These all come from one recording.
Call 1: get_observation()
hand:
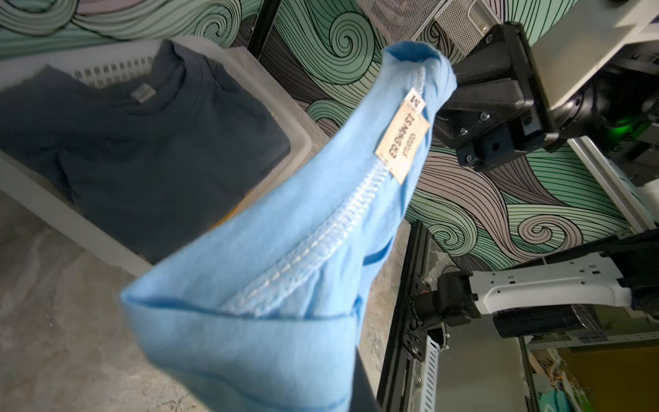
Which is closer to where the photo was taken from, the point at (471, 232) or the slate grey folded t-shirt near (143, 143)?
slate grey folded t-shirt near (143, 143)
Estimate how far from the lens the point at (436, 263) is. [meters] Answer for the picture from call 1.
0.697
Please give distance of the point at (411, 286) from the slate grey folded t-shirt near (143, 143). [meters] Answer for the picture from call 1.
0.585
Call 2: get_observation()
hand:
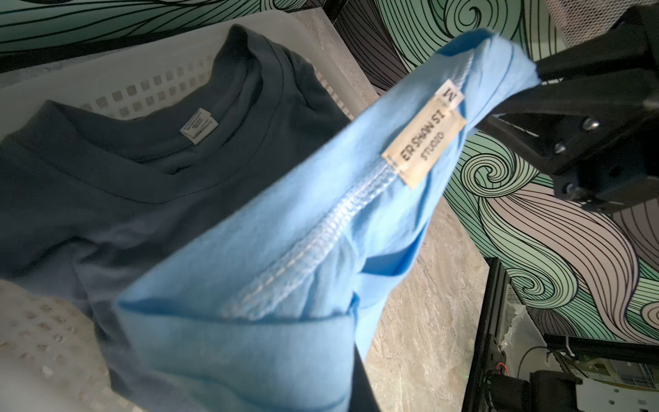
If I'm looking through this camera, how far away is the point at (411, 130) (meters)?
0.091
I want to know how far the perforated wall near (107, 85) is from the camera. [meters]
0.164
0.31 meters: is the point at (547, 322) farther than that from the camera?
yes
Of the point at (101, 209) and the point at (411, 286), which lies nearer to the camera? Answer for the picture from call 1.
point at (101, 209)
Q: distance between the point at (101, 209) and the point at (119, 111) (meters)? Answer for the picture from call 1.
0.120
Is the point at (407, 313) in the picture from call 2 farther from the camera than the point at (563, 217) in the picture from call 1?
no
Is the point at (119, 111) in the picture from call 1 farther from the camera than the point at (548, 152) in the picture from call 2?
yes
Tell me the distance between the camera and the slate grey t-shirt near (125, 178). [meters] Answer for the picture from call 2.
0.170
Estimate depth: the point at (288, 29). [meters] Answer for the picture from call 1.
0.668
